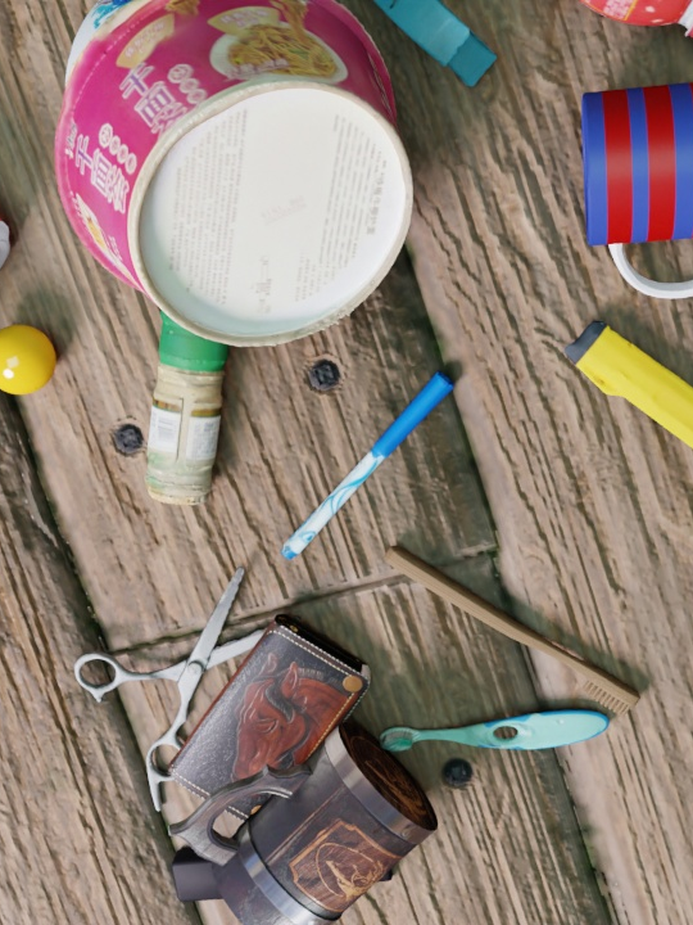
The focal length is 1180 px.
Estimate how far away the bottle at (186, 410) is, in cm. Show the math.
Edges: (195, 335), (175, 504)
Actual span across the line of sight ≈ 9.7 cm
Span in pixels = √((195 − 175)² + (504 − 335)²) = 170 px
Distance from the camera = focal length × actual span / span in pixels = 1180 × 9.7 / 170 = 67.3 cm
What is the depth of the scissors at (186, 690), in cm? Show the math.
Edges: (72, 671), (244, 576)
Actual span across the line of sight ≈ 11.9 cm
Span in pixels = √((244 − 72)² + (671 − 576)²) = 196 px
Distance from the camera = focal length × actual span / span in pixels = 1180 × 11.9 / 196 = 71.6 cm
